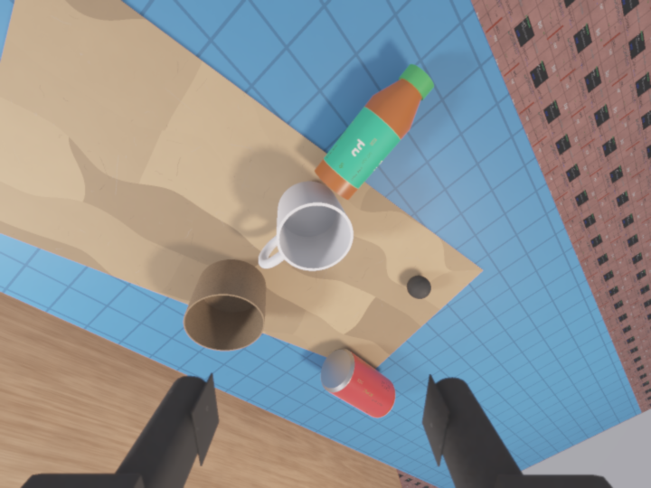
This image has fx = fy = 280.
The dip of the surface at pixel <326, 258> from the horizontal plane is 89°.
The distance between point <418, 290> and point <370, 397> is 18.6cm.
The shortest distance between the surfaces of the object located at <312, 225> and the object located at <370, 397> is 19.7cm.
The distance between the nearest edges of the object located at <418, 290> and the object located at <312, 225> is 13.7cm.
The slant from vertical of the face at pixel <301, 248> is 1°.
